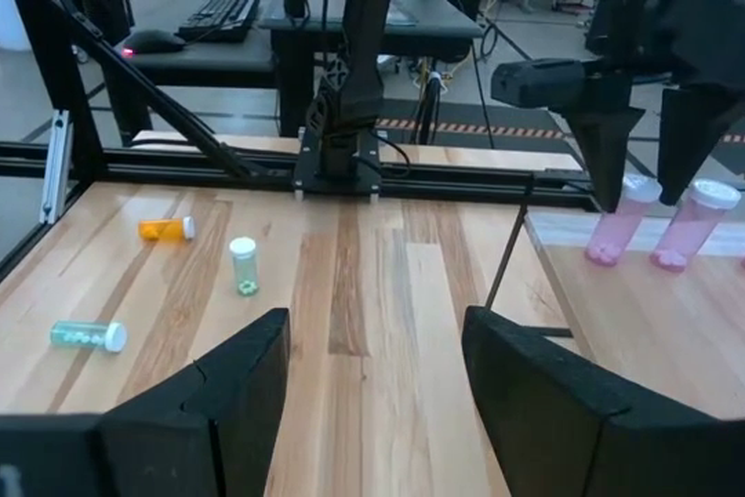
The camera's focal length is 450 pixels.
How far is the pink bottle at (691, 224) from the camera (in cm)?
28.8
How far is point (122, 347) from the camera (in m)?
0.421
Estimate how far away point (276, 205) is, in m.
0.627
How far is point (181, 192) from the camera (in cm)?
64.3
